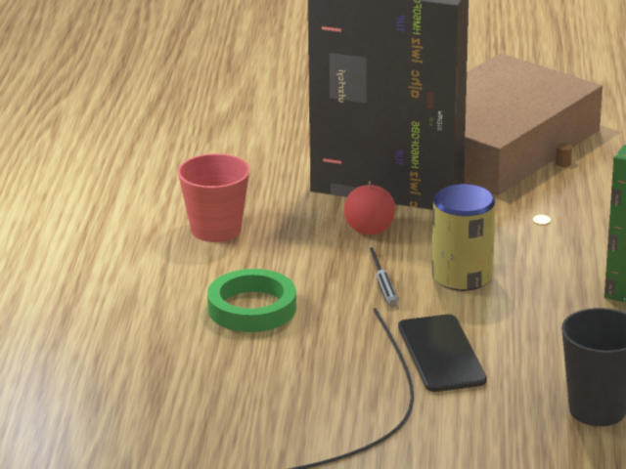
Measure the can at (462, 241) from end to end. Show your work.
Physical size ≈ 12.6 cm
Edge pixels: (461, 290), (465, 185)
Size in the image = √((465 − 461)² + (290 − 185)²) = 105 px
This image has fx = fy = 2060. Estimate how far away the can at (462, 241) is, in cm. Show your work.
Distance = focal length × physical size / size in the image = 2060 × 12.6 / 105 = 247.2 cm
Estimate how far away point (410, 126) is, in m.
2.599
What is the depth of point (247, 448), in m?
2.199
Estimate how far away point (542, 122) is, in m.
2.708
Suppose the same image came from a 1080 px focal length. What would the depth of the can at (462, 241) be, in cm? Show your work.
Distance = focal length × physical size / size in the image = 1080 × 12.6 / 105 = 129.6 cm
